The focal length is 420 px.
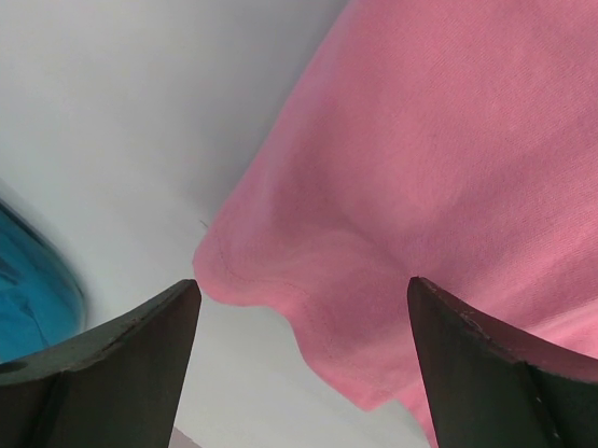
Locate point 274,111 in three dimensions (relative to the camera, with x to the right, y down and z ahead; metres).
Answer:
(-0.009, -0.042, 0.158)

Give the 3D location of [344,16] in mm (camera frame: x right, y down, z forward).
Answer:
(13, -60, 122)

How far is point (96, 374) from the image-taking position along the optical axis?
0.253 feet

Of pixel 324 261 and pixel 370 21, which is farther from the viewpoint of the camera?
pixel 324 261

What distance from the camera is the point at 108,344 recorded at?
3.48 inches

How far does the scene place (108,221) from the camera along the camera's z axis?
241mm

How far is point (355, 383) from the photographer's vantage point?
18.6 centimetres

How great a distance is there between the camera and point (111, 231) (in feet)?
0.81

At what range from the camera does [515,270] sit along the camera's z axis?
137mm

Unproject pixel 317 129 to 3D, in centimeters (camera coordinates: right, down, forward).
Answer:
(0.6, -3.1, 13.8)

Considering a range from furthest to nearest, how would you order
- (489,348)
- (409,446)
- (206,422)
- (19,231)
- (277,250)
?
1. (206,422)
2. (19,231)
3. (409,446)
4. (277,250)
5. (489,348)

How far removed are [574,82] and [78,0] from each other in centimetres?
17.6

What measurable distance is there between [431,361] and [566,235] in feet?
0.19

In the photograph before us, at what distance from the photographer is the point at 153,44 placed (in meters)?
0.16

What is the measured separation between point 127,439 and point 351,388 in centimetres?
11.8

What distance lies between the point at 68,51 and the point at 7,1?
3.2 cm

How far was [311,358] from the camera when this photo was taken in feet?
0.62

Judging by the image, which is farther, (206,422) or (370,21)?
(206,422)

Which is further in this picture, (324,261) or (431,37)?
(324,261)

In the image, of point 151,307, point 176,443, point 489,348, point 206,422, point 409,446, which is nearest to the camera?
point 489,348

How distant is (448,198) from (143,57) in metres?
0.13

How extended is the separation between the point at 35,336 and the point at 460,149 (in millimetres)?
314

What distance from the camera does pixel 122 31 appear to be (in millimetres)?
167
